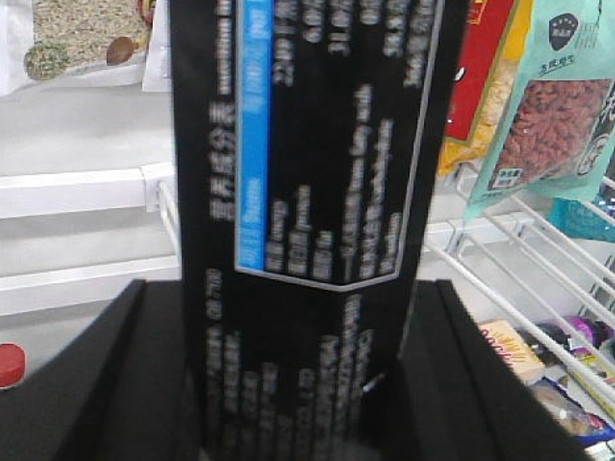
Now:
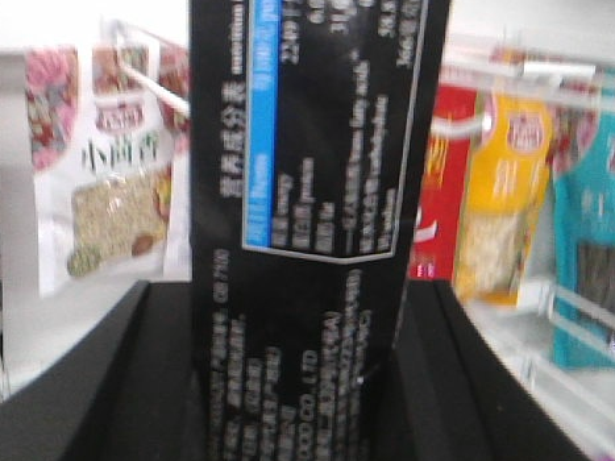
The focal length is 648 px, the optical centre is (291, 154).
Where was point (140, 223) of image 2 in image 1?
[117, 24]
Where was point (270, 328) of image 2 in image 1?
moved
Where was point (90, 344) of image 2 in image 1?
on the gripper
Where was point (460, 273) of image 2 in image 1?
[479, 126]
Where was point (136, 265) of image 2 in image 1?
[111, 74]
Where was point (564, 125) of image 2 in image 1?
out of view
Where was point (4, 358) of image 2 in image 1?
out of view
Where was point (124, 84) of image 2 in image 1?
out of view
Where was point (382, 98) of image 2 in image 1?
moved
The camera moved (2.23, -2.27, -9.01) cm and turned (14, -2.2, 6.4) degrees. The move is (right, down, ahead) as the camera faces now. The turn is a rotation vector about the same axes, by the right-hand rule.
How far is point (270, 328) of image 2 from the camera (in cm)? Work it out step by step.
Match in image 1: it moved, so can't triangulate
Depth ≈ 8.8 cm
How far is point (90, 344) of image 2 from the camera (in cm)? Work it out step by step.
Match in image 1: it moves with the camera, so can't triangulate
Depth ≈ 9.4 cm
